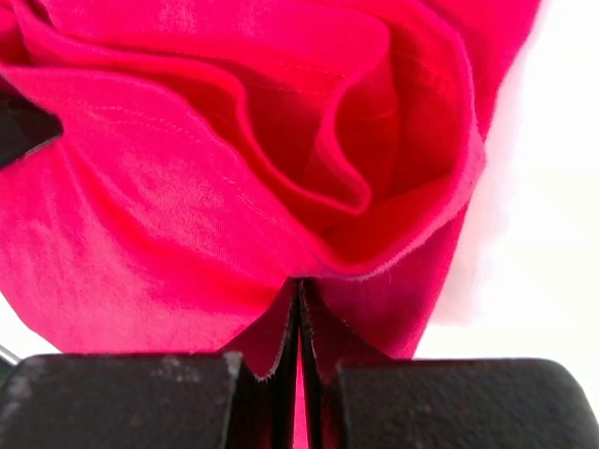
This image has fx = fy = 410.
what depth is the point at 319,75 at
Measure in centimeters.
About 11.3 centimeters
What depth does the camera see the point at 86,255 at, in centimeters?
About 17.0 centimeters
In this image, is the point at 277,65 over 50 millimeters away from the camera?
Yes
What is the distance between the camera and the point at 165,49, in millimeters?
About 127 millimeters
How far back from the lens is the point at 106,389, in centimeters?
About 3.2 centimeters
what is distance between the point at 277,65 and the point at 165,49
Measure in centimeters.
About 3.8 centimeters
